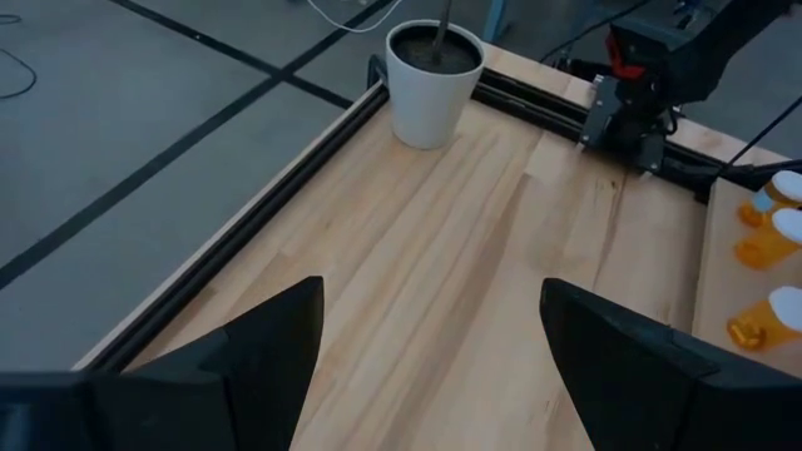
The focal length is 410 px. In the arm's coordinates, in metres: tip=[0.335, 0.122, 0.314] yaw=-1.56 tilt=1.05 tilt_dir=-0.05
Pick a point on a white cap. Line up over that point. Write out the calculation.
White cap: pixel (781, 305)
Spot straight below the gripper: below the picture
Offset right in the picture ~ 0.367 m
Offset up in the picture ~ 0.133 m
Picture right, in the arm's axes = (cos(yaw), sin(yaw)) = (cos(-1.56), sin(-1.56)) = (0.011, -1.000)
Picture up, in the arm's axes = (-sin(yaw), cos(yaw)) = (1.000, 0.011)
Move = offset right * picture right + offset up * picture up = 0.367 * (0.011, -1.000) + 0.133 * (1.000, 0.011) = (0.137, -0.366) m
Goal = tip + move = (0.335, 0.122) + (0.137, -0.366) = (0.472, -0.244) m
Distance to move = sqrt(0.137**2 + (-0.366)**2) = 0.391 m
Already lined up (within 0.02 m)? 0.391 >= 0.02, so no
